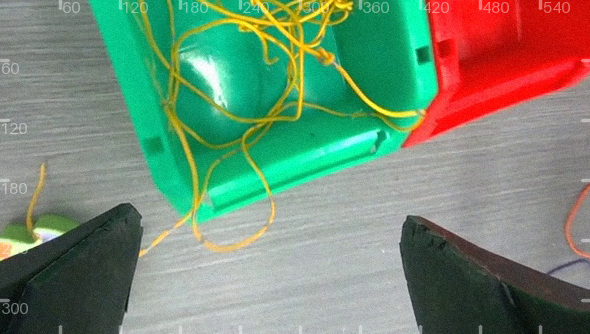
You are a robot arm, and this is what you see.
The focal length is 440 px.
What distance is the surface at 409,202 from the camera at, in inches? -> 11.5 inches
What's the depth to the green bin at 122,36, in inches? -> 5.7 inches
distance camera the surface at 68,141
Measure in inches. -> 8.8 inches
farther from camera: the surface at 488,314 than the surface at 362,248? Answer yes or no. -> no
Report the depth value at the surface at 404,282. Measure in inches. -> 12.2 inches
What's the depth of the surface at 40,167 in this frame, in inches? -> 8.7 inches
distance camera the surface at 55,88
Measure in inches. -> 8.4 inches
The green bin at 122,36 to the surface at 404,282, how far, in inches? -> 9.8 inches
